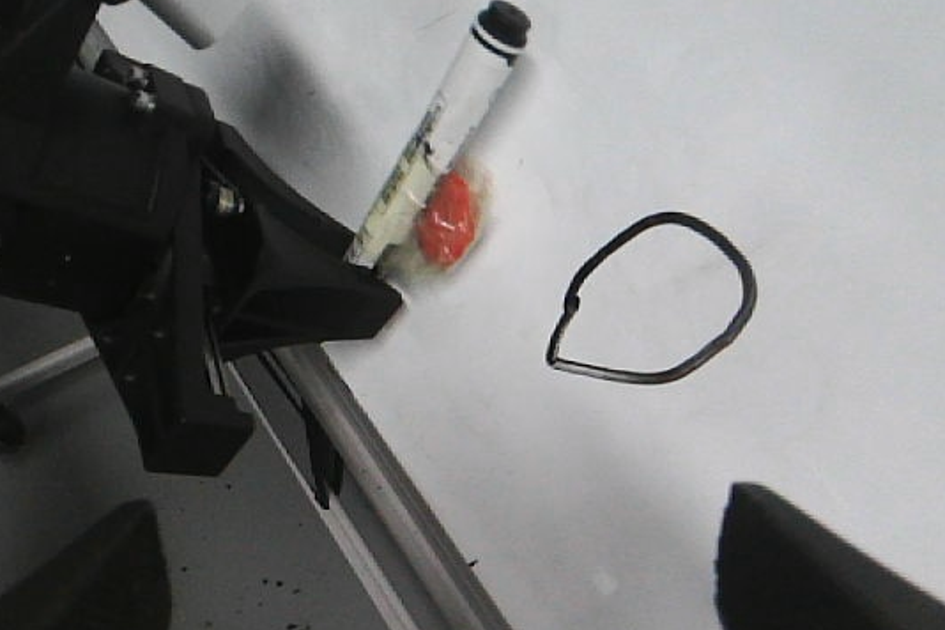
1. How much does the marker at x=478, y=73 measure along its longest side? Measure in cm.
9.1 cm
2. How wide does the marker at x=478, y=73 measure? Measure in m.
0.014 m
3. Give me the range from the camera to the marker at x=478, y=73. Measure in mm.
237 mm
